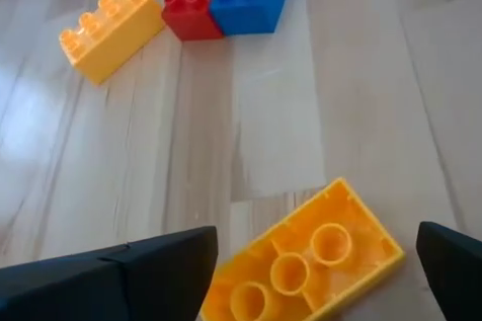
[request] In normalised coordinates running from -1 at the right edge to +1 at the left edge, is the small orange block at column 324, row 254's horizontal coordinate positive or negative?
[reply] negative
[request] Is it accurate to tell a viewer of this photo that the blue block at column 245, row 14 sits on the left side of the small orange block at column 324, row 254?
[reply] yes
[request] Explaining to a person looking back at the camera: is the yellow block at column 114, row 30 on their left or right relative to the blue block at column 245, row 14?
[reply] right
